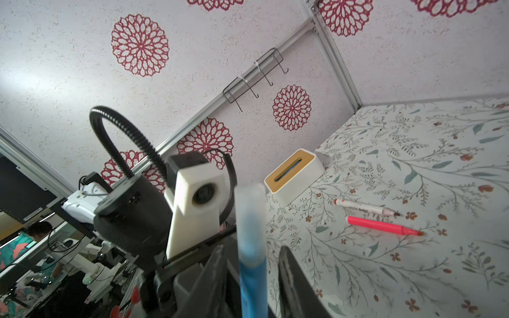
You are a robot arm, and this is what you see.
How far from the tips of my gripper is the white pen at (366, 208)?
roughly 36.6 centimeters
Give me the side offset to the red pen at (384, 226), measured from the fingertips.
24.1 centimeters to the right, more or less.
how far in front of the tool tip is the red pen at (384, 226), along the approach
Something like 16.7 centimeters.
